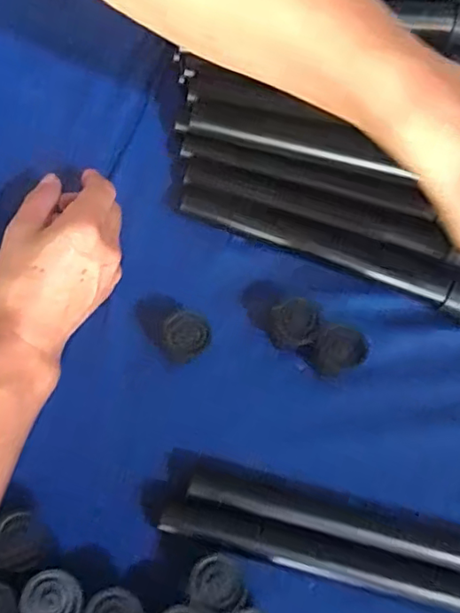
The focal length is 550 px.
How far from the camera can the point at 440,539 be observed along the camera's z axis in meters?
0.371

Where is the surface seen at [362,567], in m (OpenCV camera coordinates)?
(0.081, 0.169, 0.356)

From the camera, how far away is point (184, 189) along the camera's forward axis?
45.4 cm

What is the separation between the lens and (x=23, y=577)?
301 mm

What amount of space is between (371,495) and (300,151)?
0.264 meters

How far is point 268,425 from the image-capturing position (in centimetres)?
40.0

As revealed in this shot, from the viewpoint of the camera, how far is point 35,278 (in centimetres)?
34.4

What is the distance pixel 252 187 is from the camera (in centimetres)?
46.1

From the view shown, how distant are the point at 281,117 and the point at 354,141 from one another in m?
0.060

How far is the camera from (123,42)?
504mm

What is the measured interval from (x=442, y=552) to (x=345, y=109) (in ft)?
0.916

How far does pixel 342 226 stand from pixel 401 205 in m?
0.054

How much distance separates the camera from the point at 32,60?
1.637 feet

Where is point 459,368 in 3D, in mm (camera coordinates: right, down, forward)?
(167, 49, 440)

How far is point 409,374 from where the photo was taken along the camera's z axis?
0.433 meters

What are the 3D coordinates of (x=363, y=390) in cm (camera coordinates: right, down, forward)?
(9.4, 6.5, 42.1)

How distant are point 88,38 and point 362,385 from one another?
390mm
